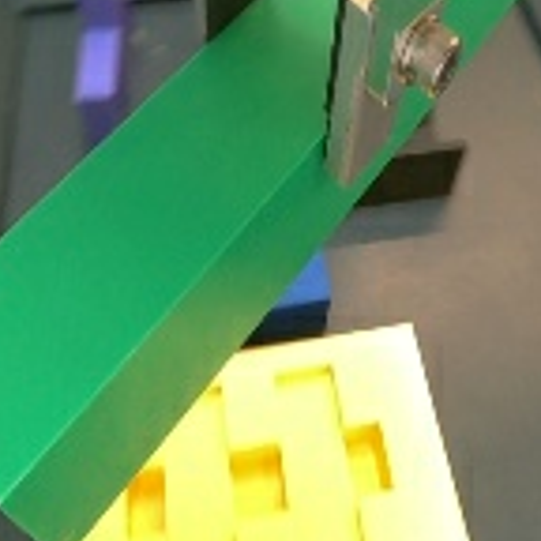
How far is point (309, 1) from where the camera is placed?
0.570 ft

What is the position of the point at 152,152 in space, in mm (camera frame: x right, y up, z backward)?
(-30, 23, -150)

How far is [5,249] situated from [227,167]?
5.5 centimetres

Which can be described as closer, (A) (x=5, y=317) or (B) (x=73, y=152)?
(A) (x=5, y=317)

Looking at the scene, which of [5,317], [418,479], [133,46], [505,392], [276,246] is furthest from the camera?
[133,46]

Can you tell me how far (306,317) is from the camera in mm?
440

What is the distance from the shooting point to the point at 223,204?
14.4cm

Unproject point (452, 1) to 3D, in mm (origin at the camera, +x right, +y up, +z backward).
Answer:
(56, 62, -178)

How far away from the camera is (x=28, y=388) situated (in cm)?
12.5

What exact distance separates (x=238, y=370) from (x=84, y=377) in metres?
0.26

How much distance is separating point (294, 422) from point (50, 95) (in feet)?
1.14

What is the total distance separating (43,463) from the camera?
121 millimetres

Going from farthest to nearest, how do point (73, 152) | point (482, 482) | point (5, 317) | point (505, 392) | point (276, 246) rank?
point (73, 152)
point (505, 392)
point (482, 482)
point (276, 246)
point (5, 317)

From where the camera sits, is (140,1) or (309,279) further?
(140,1)

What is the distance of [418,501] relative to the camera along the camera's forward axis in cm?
35.6

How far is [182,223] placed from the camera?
14.2cm

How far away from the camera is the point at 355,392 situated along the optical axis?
15.06 inches

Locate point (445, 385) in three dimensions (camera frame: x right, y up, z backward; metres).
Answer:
(0.129, -0.063, -0.447)

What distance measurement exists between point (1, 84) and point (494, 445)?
0.48 meters

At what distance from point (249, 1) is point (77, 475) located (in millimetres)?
108

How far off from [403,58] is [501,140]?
1.548ft

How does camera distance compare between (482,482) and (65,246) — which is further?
(482,482)

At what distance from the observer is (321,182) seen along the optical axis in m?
0.16
